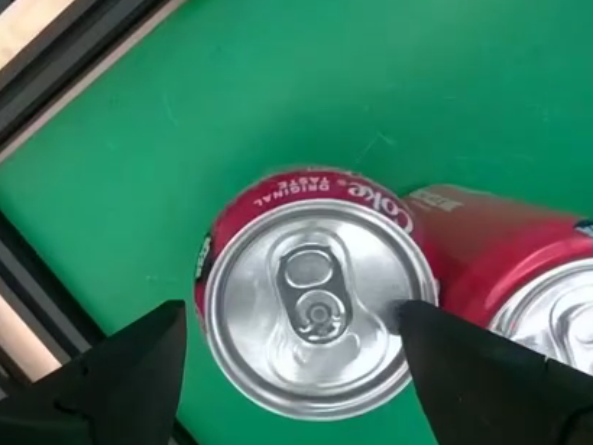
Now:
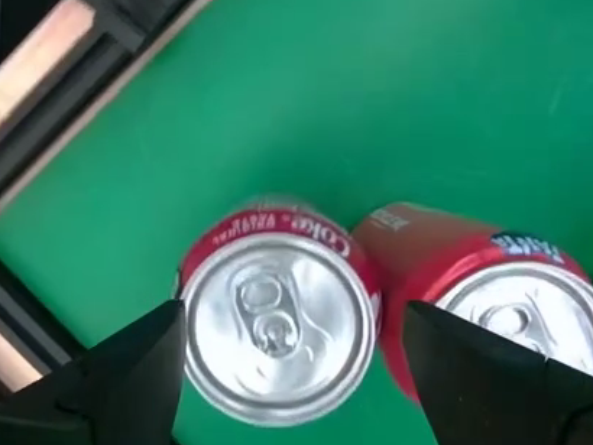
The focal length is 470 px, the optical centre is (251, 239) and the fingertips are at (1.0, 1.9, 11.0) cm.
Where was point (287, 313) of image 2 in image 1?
[337, 293]
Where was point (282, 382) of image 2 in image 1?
[323, 372]
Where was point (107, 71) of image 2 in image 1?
[132, 13]
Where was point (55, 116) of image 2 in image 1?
[70, 60]
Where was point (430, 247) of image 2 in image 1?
[497, 233]
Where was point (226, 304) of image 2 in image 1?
[265, 278]
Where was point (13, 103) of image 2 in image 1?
[27, 39]
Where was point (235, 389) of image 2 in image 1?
[267, 377]
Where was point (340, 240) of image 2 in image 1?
[402, 213]
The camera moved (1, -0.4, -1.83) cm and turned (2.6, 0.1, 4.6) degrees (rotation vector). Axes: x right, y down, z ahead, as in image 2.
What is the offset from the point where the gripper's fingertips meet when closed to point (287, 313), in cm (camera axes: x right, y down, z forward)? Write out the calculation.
Same point in image 1: (337, 293)
Lens distortion: small
With the camera's turn undone = (337, 293) rotated by (-2.6, -0.1, -4.6) degrees = (342, 308)
Disparity in x = 342 - 287 = 55 px
Pixels from centre = 342 - 251 = 91 px
Depth = (focal length * move right - pixels from centre * move ahead) / disparity = (470 * 1 - 91 * (-1.83)) / 55 = (470 - (-166.53)) / 55 = 636.53 / 55 = 11.6 cm
Right of the camera = (x - centre x) * depth / focal length = (287 - 251) * 11.6 / 470 = 0.9 cm
Down from the camera = (y - centre y) * depth / focal length = (313 - 239) * 11.6 / 470 = 1.8 cm
Offset = (right, down, depth) - fingertips = (0.9, 1.8, 11.6) - (1.0, 1.9, 11.0) = (-0.1, -0.1, 0.6) cm
Would the fingertips close on that exact spot? maybe
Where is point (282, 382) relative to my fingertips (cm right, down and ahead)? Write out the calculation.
Same point in image 1: (323, 372)
Lens distortion: small
With the camera's turn undone = (323, 372) rotated by (-2.6, -0.1, -4.6) degrees = (335, 389)
Disparity in x = 335 - 282 = 53 px
Pixels from centre = 335 - 251 = 84 px
Depth = (focal length * move right - pixels from centre * move ahead) / disparity = (470 * 1 - 84 * (-1.83)) / 53 = (470 - (-153.72)) / 53 = 623.72 / 53 = 11.8 cm
Right of the camera = (x - centre x) * depth / focal length = (282 - 251) * 11.8 / 470 = 0.8 cm
Down from the camera = (y - centre y) * depth / focal length = (382 - 239) * 11.8 / 470 = 3.6 cm
Offset = (right, down, depth) - fingertips = (0.8, 3.6, 11.8) - (1.0, 1.9, 11.0) = (-0.2, 1.7, 0.8) cm
Would the fingertips close on that exact spot? no
